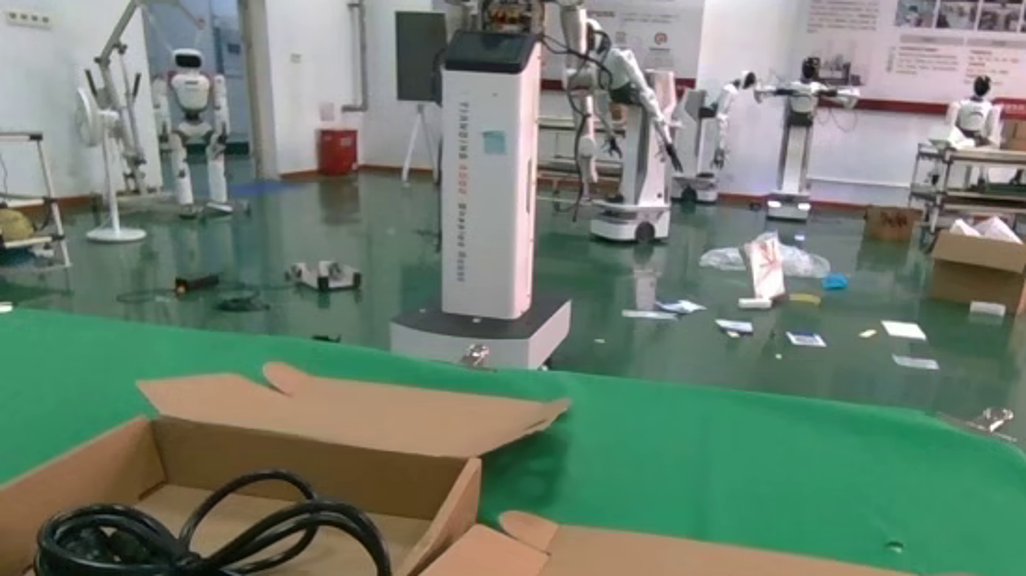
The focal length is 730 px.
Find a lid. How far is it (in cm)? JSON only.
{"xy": [355, 412], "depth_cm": 63.7}
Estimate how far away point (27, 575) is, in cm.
42.3
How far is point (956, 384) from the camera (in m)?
3.08
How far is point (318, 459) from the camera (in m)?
0.51
